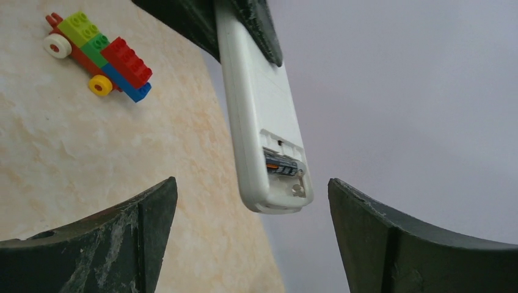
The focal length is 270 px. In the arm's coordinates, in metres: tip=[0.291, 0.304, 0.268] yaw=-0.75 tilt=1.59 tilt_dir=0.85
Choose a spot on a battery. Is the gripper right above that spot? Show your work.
Battery: pixel (284, 166)
Going straight down, the gripper lands at: (252, 184)
Error right in the image ≈ -0.011 m (measured parallel to the ground, though from here the point appears right of the landing spot)
Error up in the image ≈ -0.005 m (measured parallel to the ground, though from here the point appears above the landing spot)
Image right, in the arm's axes = (cos(yaw), sin(yaw)) = (cos(-0.75), sin(-0.75)) = (0.732, -0.682)
Image up, in the arm's axes = (-sin(yaw), cos(yaw)) = (0.682, 0.732)
Move = error right * image right + error up * image up = -0.011 * (0.732, -0.682) + (-0.005) * (0.682, 0.732) = (-0.011, 0.004) m
Target = tip + move = (0.291, 0.304) + (-0.011, 0.004) = (0.280, 0.308) m
Distance to move = sqrt((-0.011)^2 + 0.004^2) = 0.012 m
Lined up (within 0.02 m)? 0.012 < 0.02, so yes
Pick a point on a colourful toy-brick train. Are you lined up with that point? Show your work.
Colourful toy-brick train: pixel (121, 73)
Going straight down, the gripper lands at: (252, 184)
Error right in the image ≈ -0.031 m
Error up in the image ≈ 0.235 m
Image right, in the arm's axes = (cos(yaw), sin(yaw)) = (cos(-0.75), sin(-0.75)) = (0.732, -0.682)
Image up, in the arm's axes = (-sin(yaw), cos(yaw)) = (0.682, 0.732)
Move = error right * image right + error up * image up = -0.031 * (0.732, -0.682) + 0.235 * (0.682, 0.732) = (0.138, 0.193) m
Target = tip + move = (0.291, 0.304) + (0.138, 0.193) = (0.429, 0.497) m
Distance to move = sqrt(0.138^2 + 0.193^2) = 0.237 m
Lined up (within 0.02 m)? 0.237 >= 0.02, so no
